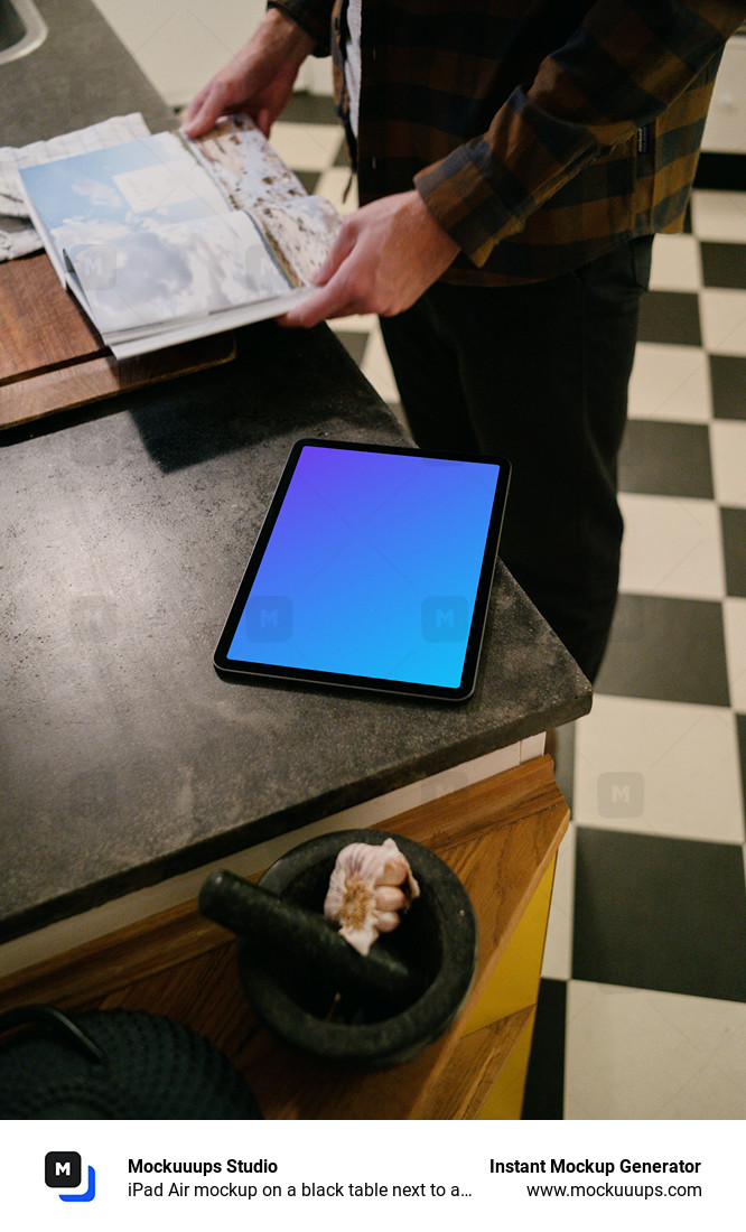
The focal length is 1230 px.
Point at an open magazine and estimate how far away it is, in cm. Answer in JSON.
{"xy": [179, 234], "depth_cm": 127.9}
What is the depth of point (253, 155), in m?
1.45
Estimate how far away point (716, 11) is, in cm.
109.6
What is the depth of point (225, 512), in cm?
113.2
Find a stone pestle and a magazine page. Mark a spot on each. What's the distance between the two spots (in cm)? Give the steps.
Stone pestle: pixel (307, 943), depth ≈ 84.9 cm
Magazine page: pixel (176, 272), depth ≈ 123.7 cm
Difference in the image plane ≈ 59.3 cm
Depth difference = 123.7 - 84.9 = 38.8 cm
Distance = √(difference in the image plane² + depth difference²) = √(59.3² + 38.8²) = 70.9 cm
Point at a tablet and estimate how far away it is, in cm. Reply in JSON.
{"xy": [370, 570], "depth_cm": 107.5}
